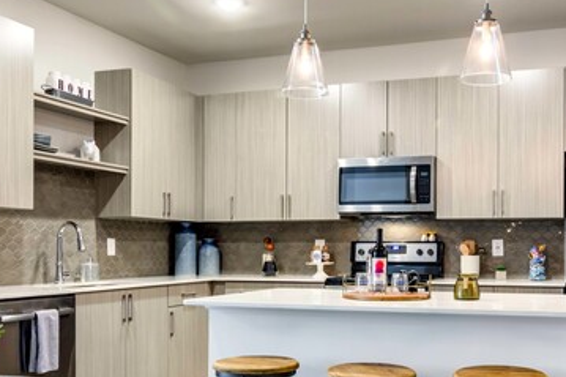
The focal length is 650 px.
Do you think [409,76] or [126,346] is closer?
[126,346]

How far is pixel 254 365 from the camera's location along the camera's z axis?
2.53 metres

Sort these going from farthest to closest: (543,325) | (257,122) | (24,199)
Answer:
(257,122), (24,199), (543,325)

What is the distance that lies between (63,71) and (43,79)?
0.27 m

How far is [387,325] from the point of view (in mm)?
2680

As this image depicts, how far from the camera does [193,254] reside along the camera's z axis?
5574mm

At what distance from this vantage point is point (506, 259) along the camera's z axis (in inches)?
190

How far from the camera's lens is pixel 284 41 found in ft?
17.7

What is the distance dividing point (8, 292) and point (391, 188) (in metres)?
2.61

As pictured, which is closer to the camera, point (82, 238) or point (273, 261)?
point (82, 238)

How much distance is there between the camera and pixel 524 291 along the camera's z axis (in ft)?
13.9

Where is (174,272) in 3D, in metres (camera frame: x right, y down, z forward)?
(-0.92, 0.72, 5.69)

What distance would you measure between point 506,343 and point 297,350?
905mm

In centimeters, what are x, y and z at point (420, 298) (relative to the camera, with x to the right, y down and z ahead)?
(59, 48, 276)

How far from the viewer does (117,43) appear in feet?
17.4

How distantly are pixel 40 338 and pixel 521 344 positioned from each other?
2465 millimetres

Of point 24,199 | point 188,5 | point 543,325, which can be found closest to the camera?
point 543,325

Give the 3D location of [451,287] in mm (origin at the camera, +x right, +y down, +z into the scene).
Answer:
(1202, 706, 4521)

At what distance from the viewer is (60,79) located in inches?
172

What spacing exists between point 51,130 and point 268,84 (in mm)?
1946

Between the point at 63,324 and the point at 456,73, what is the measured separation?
10.8ft

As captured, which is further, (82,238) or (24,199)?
(82,238)

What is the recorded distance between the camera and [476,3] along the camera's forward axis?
434 centimetres
